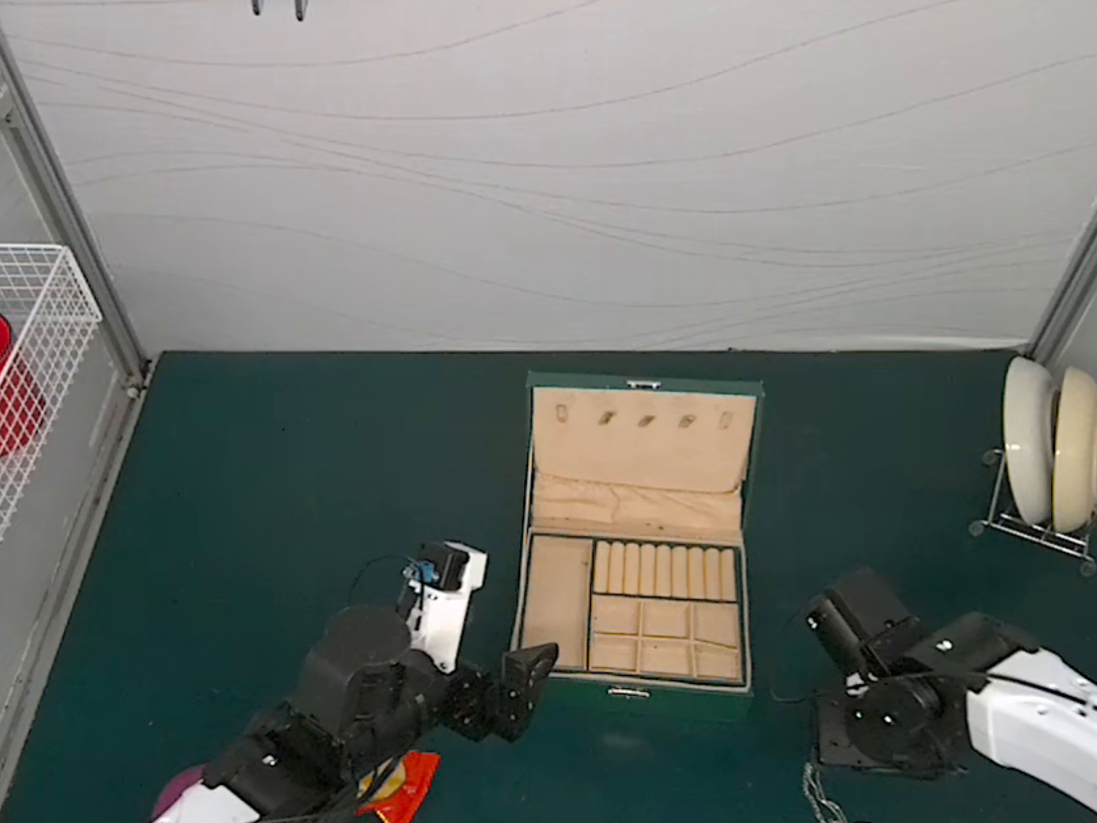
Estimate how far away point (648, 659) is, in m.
0.91
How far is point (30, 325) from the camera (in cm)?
71.5
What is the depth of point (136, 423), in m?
1.17
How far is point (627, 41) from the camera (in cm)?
94.8
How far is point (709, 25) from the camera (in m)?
0.93
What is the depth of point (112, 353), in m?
1.22
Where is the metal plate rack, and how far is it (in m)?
(1001, 518), 1.040 m
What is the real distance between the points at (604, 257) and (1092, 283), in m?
0.59
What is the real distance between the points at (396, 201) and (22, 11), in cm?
39.5
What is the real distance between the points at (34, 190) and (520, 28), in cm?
55.0
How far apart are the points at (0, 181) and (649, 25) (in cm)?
68.4
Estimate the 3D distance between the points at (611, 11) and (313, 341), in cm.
56.5
